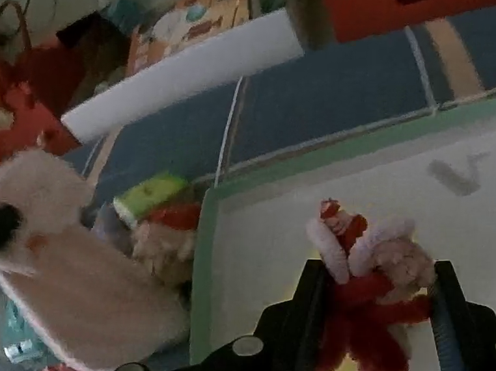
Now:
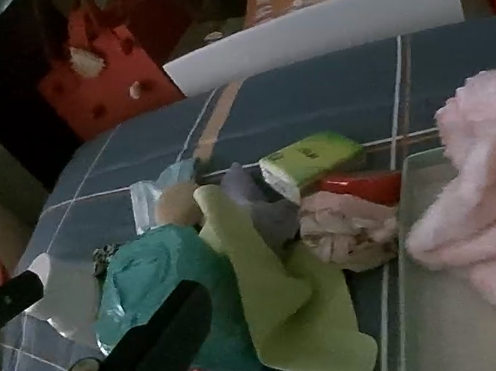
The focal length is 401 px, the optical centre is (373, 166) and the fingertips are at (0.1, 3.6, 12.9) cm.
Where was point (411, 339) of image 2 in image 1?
[201, 341]
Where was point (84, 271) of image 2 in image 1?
out of view
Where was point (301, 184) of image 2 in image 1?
[137, 217]
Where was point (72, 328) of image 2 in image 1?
out of view
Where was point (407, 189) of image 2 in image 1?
[208, 216]
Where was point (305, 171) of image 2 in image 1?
[142, 207]
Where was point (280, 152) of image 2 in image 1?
[128, 192]
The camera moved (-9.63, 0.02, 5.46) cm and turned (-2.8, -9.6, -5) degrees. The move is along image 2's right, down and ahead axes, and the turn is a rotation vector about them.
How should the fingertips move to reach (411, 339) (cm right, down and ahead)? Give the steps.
Same point in image 1: (201, 341)
Lens distortion: too large to triangulate
Depth by eye ~ 19.7 cm
Right of the camera ~ 2.0 cm
Down from the camera ~ 9.1 cm
Offset = (right, down, depth) - fingertips = (2.0, 9.1, 19.7) - (0.1, 3.6, 12.9) = (1.9, 5.5, 6.8) cm
Would the fingertips close on that exact spot? no
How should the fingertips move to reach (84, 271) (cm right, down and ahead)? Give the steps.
Same point in image 1: out of view, so can't triangulate
Depth by eye ~ 24.7 cm
Right of the camera ~ -22.6 cm
Down from the camera ~ 8.2 cm
Offset = (right, down, depth) - fingertips = (-22.6, 8.2, 24.7) - (0.1, 3.6, 12.9) = (-22.7, 4.6, 11.8) cm
Would the fingertips close on that exact spot? no
